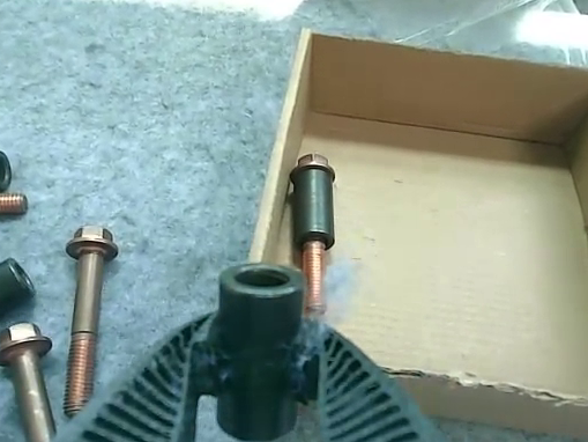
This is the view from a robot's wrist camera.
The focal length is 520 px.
Of the two, the point at (x=531, y=112) and the upright sleeve near (x=259, y=297), which is closest to the camera?
Answer: upright sleeve near (x=259, y=297)
What depth does the camera see the point at (x=180, y=243) at? I need it in centimeters. Digits only.
Answer: 23.1
What's the depth to the point at (x=348, y=309)? I need it in centimeters. Digits only.
Answer: 21.8
Which is farther away in this picture, the point at (x=248, y=233) or the point at (x=319, y=24)?
Answer: point at (x=319, y=24)
Less than 10 cm from the camera: is that where the point at (x=438, y=157) is? Return a boolean.
Answer: False
What's the as-the-crow-flies distance from the point at (x=319, y=24) to the upright sleeve near (x=259, y=297)? I need it in centimeters. Digits only.
Answer: 26.3
What's the depth to the point at (x=155, y=257)? I need it in centimeters. Digits only.
Answer: 22.7
